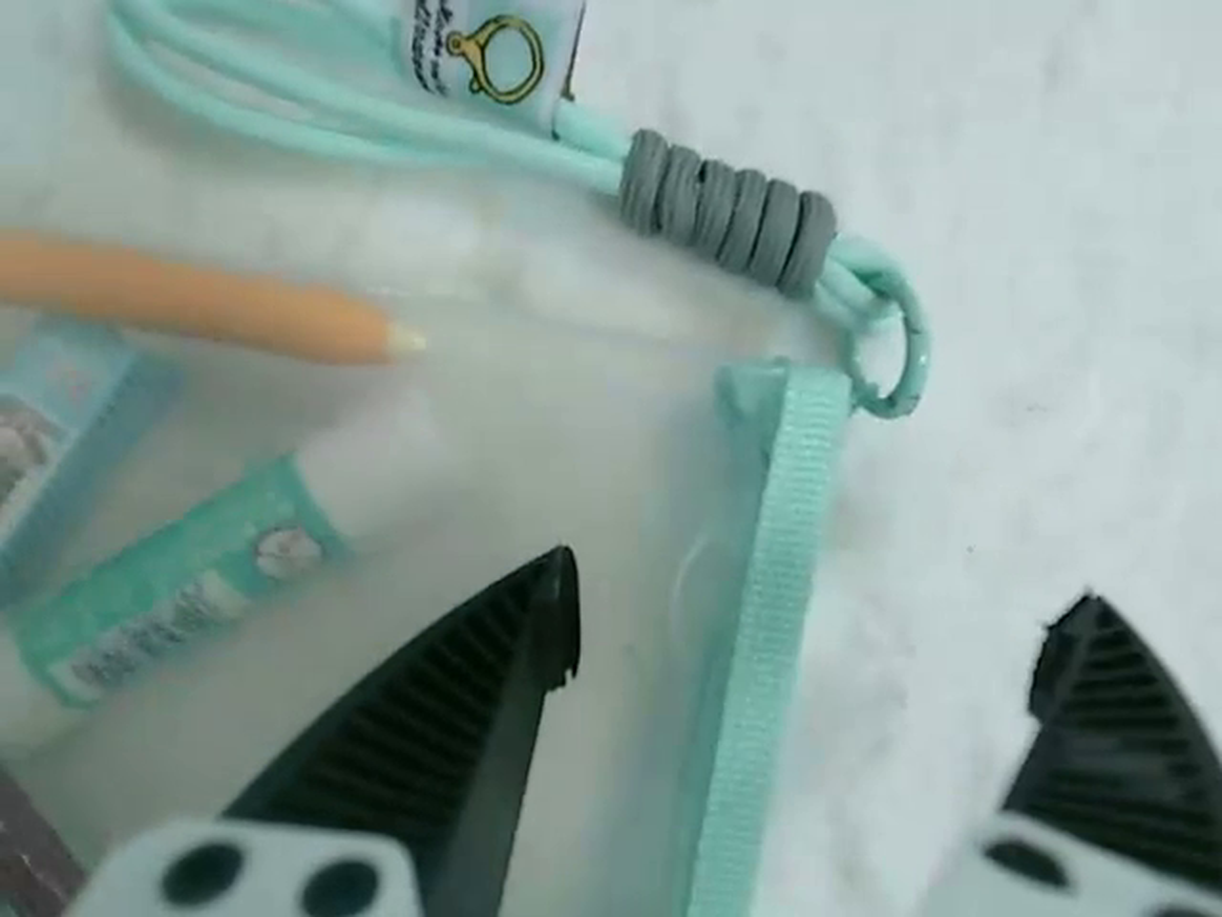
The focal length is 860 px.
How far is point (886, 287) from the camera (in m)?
0.15
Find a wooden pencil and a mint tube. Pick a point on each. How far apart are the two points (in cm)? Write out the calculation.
Wooden pencil: pixel (189, 302), depth: about 13.7 cm
Mint tube: pixel (174, 595), depth: about 13.5 cm
Difference in the image plane: about 4.6 cm
Depth difference = 13.7 - 13.5 = 0.2 cm
Total distance = sqrt(difference in the image plane^2 + depth difference^2) = sqrt(4.6^2 + 0.2^2) = 4.6 cm
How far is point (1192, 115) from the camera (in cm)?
15.4
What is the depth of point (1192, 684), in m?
0.15
